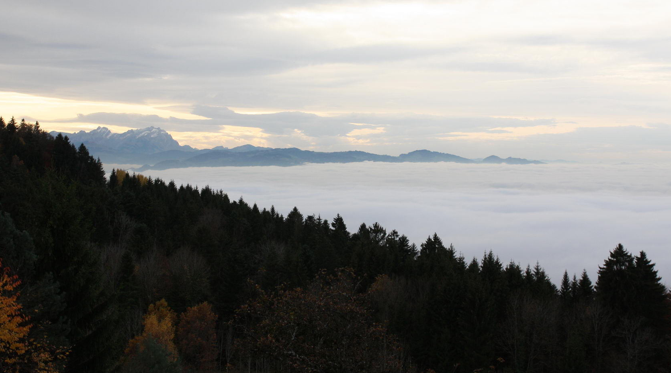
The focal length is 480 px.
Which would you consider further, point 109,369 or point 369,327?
point 109,369

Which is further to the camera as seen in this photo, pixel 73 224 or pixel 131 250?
pixel 131 250

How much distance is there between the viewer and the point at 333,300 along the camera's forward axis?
11.2 metres

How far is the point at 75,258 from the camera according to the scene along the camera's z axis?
16.3 m

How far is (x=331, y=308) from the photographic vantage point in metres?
10.6

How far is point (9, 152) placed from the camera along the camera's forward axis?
72.0 m

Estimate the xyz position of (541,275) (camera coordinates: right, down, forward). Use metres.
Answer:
(22.88, 9.99, 54.80)

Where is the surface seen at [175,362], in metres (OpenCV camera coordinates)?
(-6.52, 7.19, 19.44)

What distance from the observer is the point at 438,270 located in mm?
53985

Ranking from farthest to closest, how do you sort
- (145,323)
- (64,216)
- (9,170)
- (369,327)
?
1. (9,170)
2. (145,323)
3. (64,216)
4. (369,327)

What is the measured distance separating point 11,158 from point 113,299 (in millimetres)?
66711

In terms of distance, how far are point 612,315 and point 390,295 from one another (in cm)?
1949

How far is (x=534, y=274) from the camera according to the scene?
60040mm

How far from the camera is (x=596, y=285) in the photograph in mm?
50179

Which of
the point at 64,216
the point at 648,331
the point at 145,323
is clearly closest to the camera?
the point at 64,216

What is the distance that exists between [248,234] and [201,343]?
137 ft

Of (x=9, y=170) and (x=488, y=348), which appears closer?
(x=488, y=348)

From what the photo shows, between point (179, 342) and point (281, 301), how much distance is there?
95.6 ft

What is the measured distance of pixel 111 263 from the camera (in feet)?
146

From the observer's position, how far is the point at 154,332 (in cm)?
3121

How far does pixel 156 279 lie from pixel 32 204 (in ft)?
100

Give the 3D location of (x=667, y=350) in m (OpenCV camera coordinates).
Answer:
(26.81, 13.25, 40.09)

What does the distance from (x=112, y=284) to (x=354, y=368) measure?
104 ft
